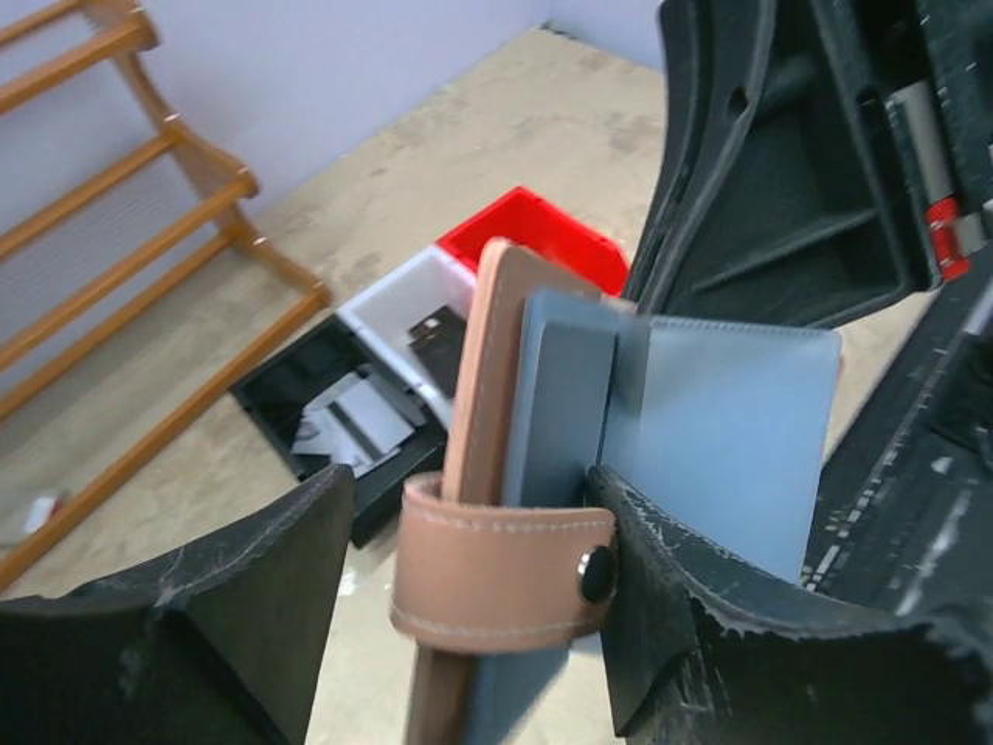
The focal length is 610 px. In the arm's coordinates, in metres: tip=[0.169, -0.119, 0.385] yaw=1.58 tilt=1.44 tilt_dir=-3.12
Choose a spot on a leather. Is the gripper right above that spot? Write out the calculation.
Leather: at (463, 601)
Where the gripper would land: (537, 693)
Error right in the picture ≈ 0.005 m, after correcting for the viewing angle (in raw pixels, the point is left of the landing spot)
Error up in the picture ≈ -0.039 m, after correcting for the viewing angle (in raw pixels, the point is above the landing spot)
Picture right, in the arm's axes = (cos(yaw), sin(yaw)) = (cos(1.58), sin(1.58)) = (-0.009, 1.000)
Picture up, in the arm's axes = (-sin(yaw), cos(yaw)) = (-1.000, -0.009)
Move = error right × picture right + error up × picture up = 0.005 × (-0.009, 1.000) + (-0.039) × (-1.000, -0.009) = (0.039, 0.005) m
New position = tip + move = (0.169, -0.119) + (0.039, 0.005) = (0.208, -0.114) m
Distance to move = √(0.039² + 0.005²) = 0.039 m
Lined up (within 0.02 m)? 0.039 ≥ 0.02, so no
